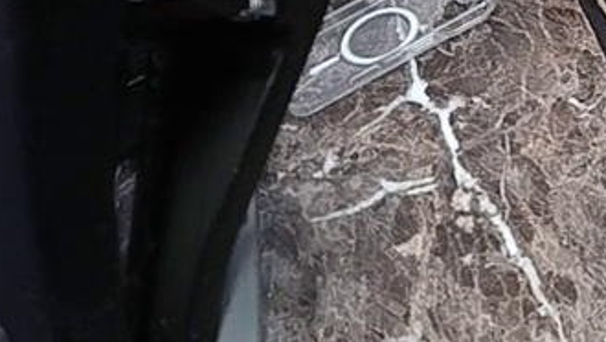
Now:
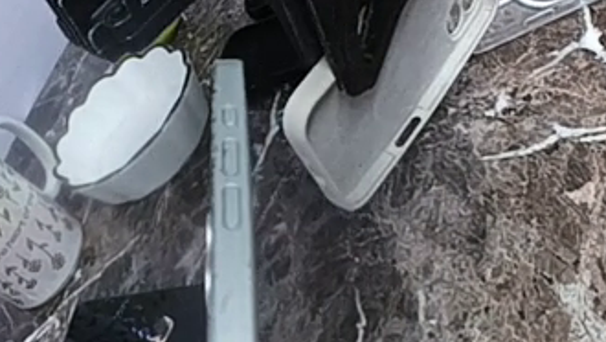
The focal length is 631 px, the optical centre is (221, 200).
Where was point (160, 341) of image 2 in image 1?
out of view
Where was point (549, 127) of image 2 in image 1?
[376, 183]
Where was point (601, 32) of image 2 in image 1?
[427, 83]
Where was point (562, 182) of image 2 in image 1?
[390, 237]
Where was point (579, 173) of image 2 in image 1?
[406, 226]
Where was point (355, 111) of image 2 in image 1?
hidden
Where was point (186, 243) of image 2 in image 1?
hidden
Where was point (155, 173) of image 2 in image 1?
hidden
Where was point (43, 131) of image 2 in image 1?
out of view
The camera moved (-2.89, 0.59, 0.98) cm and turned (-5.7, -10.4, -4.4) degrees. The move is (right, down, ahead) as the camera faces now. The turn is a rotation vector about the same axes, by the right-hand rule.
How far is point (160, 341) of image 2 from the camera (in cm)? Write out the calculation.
Match in image 1: out of view, so can't triangulate
Depth by eye ≈ 36.9 cm
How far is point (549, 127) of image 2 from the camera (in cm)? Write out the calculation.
Match in image 1: (376, 183)
Lens distortion: too large to triangulate
Depth by eye ≈ 29.8 cm
